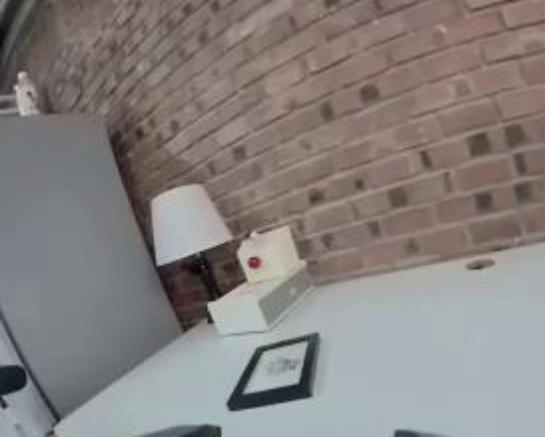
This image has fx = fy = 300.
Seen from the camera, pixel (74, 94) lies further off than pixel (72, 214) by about 14.0 inches.
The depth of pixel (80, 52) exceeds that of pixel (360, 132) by 17.4 inches.
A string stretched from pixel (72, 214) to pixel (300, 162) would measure 25.5 inches.
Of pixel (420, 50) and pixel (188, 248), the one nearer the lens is pixel (420, 50).
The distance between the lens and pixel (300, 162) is 29.2 inches.
